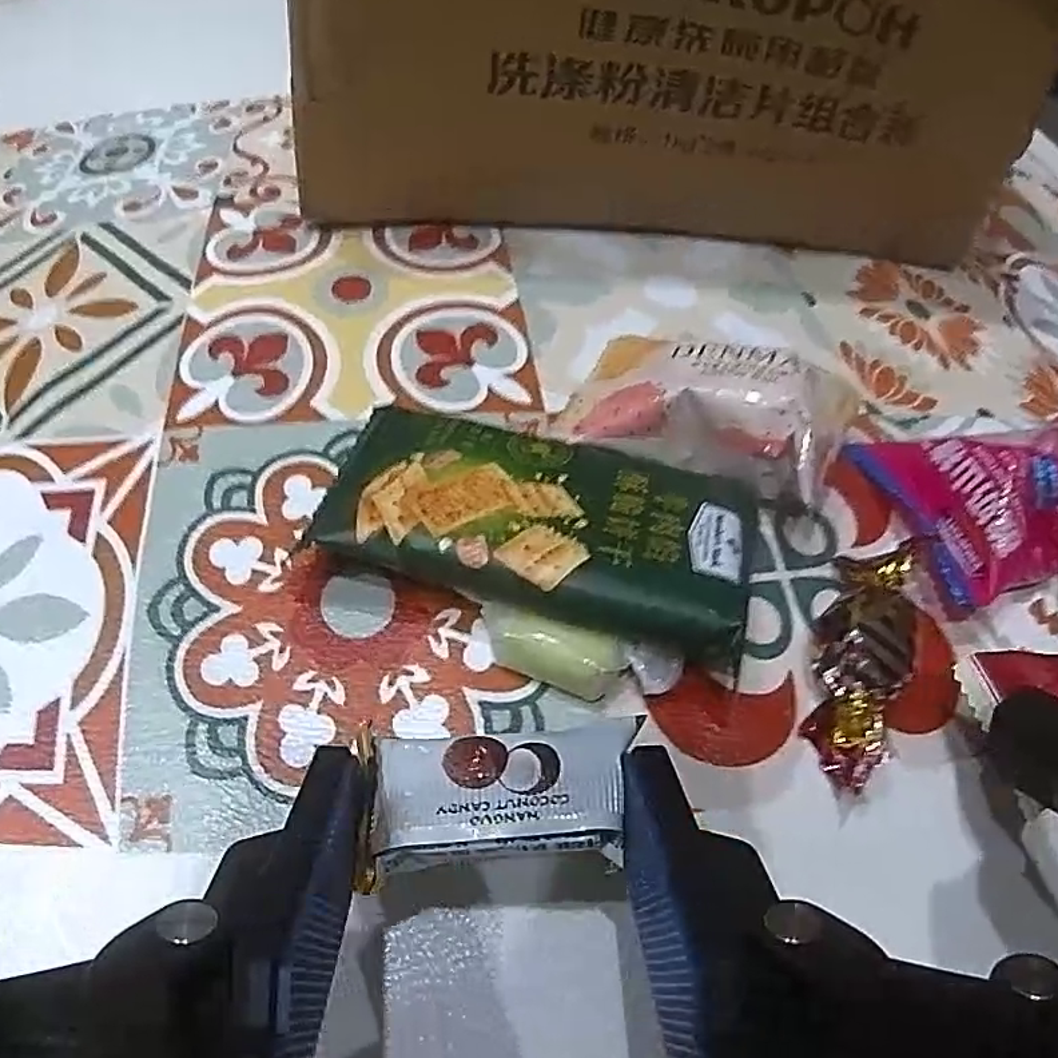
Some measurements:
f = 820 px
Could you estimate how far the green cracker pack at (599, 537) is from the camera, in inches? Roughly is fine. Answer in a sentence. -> In camera coordinates, the green cracker pack at (599, 537) has a depth of 6 inches.
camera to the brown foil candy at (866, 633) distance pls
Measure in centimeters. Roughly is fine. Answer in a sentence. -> The z-distance from the camera to the brown foil candy at (866, 633) is 15 centimeters.
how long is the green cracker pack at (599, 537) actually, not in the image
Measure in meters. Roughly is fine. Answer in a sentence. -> The longest visible dimension of the green cracker pack at (599, 537) is 0.08 meters.
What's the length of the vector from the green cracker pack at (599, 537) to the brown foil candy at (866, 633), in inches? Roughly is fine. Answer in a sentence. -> The segment joining the green cracker pack at (599, 537) and the brown foil candy at (866, 633) has a length of 2 inches.
